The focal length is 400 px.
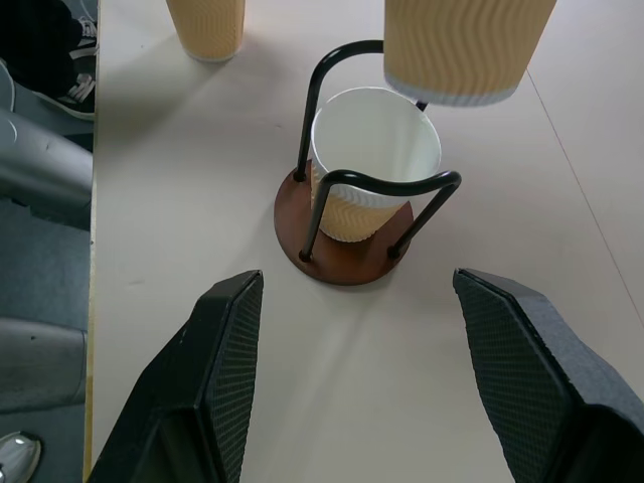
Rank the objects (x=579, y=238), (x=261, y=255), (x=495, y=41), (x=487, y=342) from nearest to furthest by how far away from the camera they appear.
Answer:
(x=487, y=342) < (x=495, y=41) < (x=261, y=255) < (x=579, y=238)

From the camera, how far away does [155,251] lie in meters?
0.278

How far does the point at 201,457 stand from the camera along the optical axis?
0.206 ft

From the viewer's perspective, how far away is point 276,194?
30.8cm

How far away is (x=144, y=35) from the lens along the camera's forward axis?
345 mm

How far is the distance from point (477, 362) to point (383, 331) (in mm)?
194

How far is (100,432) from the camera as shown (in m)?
0.236

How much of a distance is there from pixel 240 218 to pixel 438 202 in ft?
0.481

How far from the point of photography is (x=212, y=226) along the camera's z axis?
0.291 m

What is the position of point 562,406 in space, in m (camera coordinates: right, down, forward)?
(0.037, 0.025, 0.060)

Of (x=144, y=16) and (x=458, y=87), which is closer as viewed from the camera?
(x=458, y=87)

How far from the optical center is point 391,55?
6.63 inches

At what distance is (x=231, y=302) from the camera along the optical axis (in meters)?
0.078

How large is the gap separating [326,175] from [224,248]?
124mm

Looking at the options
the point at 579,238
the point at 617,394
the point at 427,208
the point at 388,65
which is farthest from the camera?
the point at 579,238

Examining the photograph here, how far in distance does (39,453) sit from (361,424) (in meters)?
0.886

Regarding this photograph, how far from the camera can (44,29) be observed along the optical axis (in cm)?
90.3

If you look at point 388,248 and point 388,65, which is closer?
point 388,65

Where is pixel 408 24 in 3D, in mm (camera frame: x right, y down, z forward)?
(34, -83, 151)

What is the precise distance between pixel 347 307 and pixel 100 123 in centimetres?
23.8

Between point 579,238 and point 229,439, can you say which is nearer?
point 229,439

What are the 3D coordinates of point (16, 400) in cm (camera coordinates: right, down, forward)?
(-29.6, 15.6, 38.4)

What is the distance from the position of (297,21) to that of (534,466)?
0.398 metres
